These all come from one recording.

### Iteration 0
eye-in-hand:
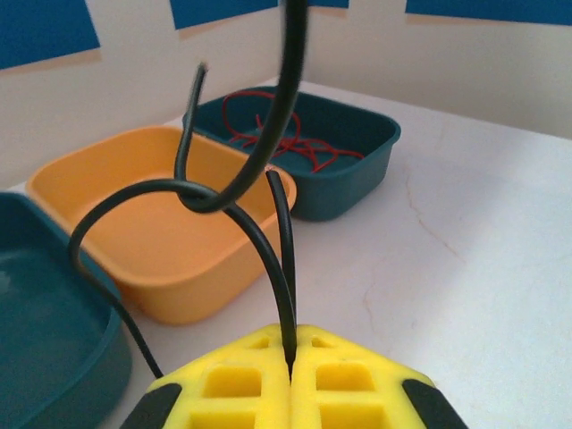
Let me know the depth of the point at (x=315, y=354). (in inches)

2.9 inches.

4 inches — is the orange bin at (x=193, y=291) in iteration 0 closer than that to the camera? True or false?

False.


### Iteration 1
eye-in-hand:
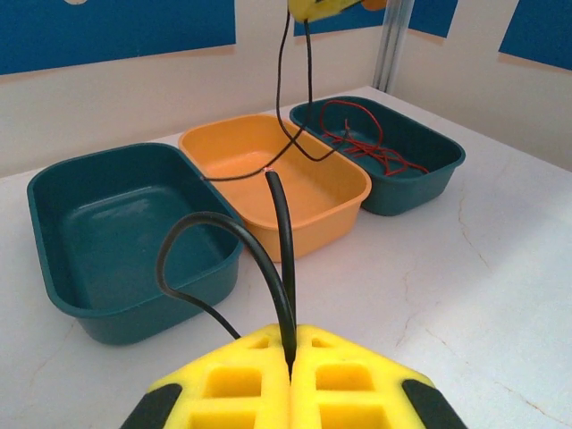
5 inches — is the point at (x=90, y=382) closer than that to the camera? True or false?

False.

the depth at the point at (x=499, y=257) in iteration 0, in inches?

12.3 inches.

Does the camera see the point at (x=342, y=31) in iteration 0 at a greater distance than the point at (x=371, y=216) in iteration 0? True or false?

True.

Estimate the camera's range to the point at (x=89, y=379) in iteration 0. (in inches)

7.1 inches.

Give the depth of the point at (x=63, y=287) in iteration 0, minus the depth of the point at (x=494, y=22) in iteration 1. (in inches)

-13.4 inches.

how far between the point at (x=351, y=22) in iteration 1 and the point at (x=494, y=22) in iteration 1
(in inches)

10.4 inches.

